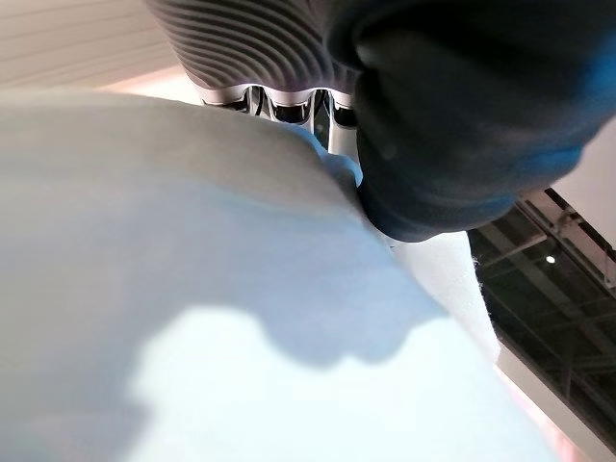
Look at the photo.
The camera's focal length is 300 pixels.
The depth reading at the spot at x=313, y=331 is 0.079 meters.
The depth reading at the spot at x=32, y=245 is 0.082 meters.
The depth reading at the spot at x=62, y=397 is 0.069 meters.
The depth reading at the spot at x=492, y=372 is 0.087 meters.
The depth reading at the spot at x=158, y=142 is 0.092 meters.
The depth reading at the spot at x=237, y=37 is 0.066 meters.
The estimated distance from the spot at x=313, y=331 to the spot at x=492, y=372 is 0.053 meters.
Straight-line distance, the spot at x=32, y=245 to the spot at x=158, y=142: 0.044 meters.
